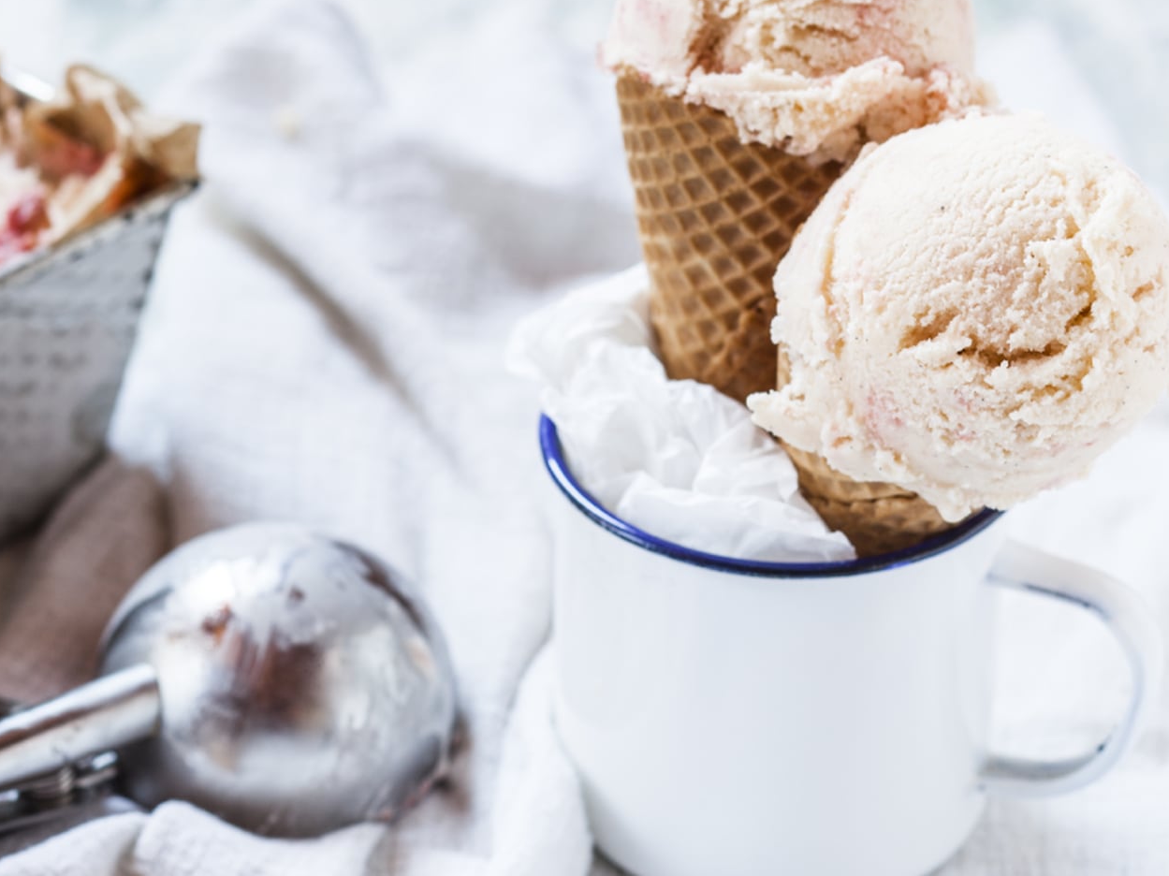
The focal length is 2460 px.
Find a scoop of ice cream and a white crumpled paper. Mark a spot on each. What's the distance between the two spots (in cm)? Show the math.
Scoop of ice cream: at (975, 313), depth ≈ 38.5 cm
White crumpled paper: at (662, 434), depth ≈ 43.8 cm
Gap in the image plane ≈ 4.7 cm
Depth gap = 43.8 − 38.5 = 5.3 cm
Distance = √(gap in the image plane² + depth gap²) = √(4.7² + 5.3²) = 7.1 cm
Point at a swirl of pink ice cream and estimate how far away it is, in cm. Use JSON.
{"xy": [799, 4], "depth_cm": 41.4}
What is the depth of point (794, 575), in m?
0.418
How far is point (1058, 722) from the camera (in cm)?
50.6
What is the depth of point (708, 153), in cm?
42.3
